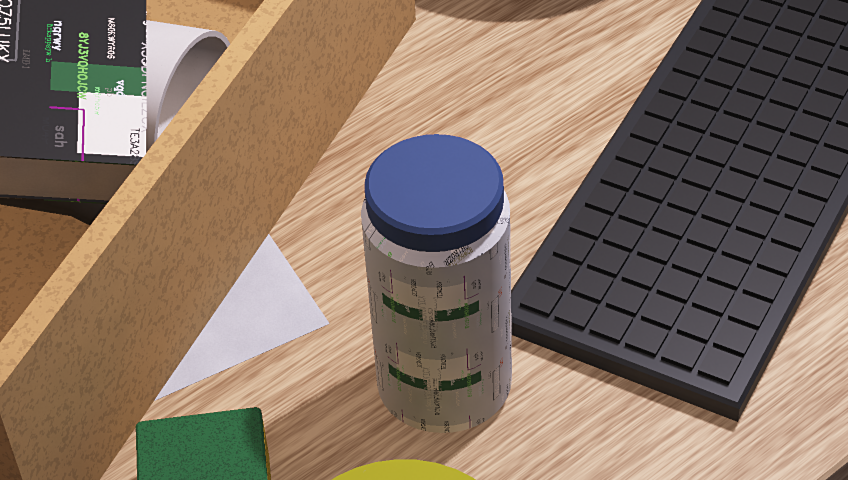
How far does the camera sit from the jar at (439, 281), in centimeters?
About 82.9 centimetres.
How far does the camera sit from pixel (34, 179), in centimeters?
About 91.5 centimetres.
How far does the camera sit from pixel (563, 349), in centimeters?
About 94.1 centimetres.
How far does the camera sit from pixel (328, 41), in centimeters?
About 100.7 centimetres.
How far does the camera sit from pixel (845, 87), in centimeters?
About 104.1 centimetres.
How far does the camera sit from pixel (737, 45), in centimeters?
About 106.7 centimetres.
